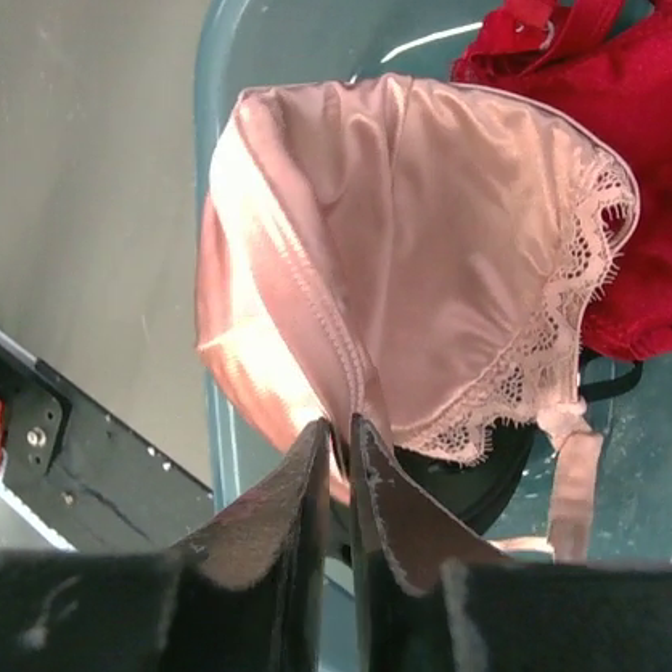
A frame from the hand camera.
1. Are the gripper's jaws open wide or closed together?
The jaws are closed together, pinching the edge of the pink fabric.
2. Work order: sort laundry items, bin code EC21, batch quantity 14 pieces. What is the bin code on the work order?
The bin code is EC21.
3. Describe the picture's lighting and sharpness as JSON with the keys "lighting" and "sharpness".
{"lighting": "bright, with shiny highlights on the satin", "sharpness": "somewhat soft, with the gripper blurred near the bottom edge"}
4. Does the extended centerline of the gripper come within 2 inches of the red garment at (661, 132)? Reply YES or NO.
NO
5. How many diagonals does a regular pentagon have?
A regular pentagon has five diagonals.
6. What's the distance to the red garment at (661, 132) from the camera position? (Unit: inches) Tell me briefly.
I'd estimate 9.5 inches.
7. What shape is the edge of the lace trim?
The lace has a wavy, scalloped edge with small fringe-like points.
